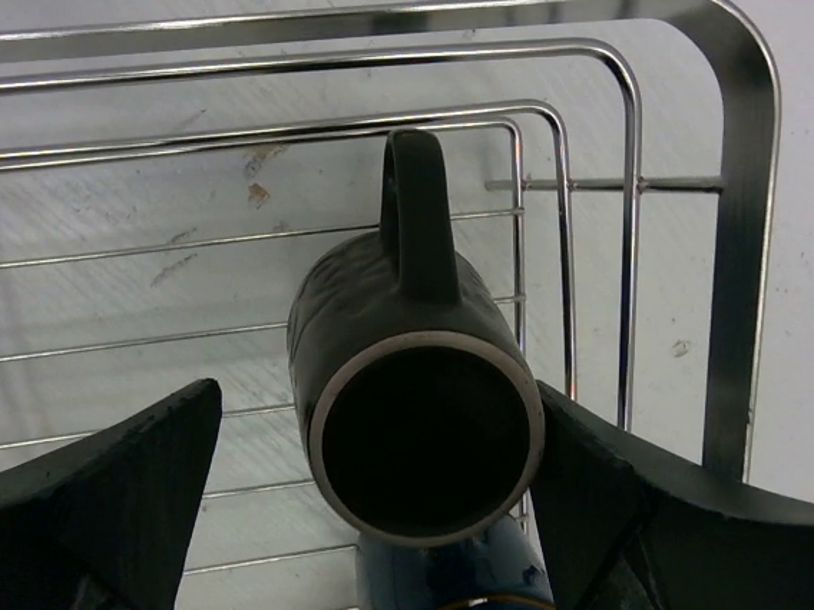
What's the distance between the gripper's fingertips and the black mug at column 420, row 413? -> ~35 mm
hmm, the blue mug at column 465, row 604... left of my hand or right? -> Right
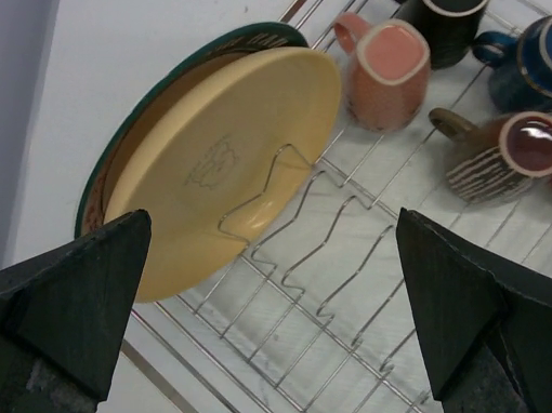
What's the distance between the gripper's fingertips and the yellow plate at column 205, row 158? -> ~130 mm
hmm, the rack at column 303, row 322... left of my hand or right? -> Right
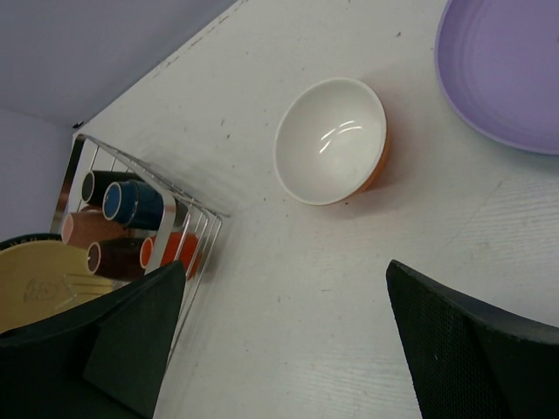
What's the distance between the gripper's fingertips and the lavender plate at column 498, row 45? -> ~251 mm
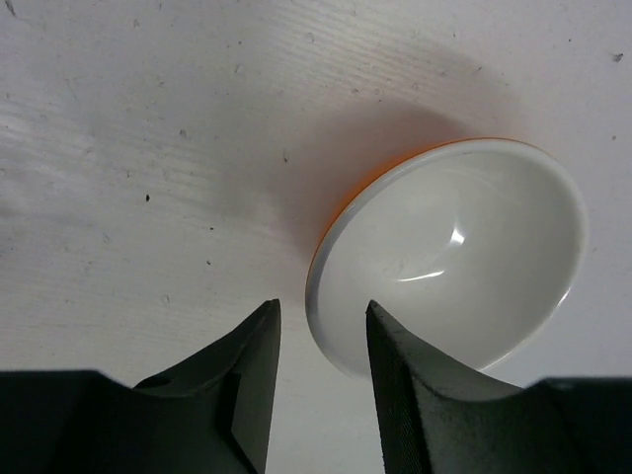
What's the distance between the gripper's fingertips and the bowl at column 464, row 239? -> ~89 mm
